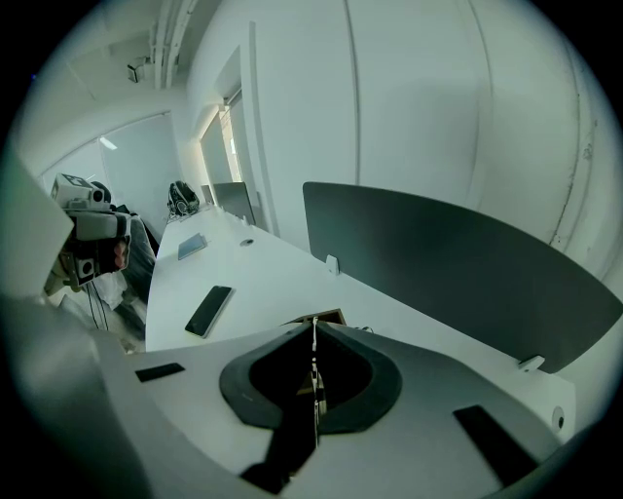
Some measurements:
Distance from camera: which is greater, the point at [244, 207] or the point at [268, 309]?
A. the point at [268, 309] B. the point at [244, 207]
B
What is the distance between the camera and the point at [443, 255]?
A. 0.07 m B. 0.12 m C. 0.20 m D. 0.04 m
C
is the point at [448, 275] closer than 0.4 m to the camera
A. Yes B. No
A
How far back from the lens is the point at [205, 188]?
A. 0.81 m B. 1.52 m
B
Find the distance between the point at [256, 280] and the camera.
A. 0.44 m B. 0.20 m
A
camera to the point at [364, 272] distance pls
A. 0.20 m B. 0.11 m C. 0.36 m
C
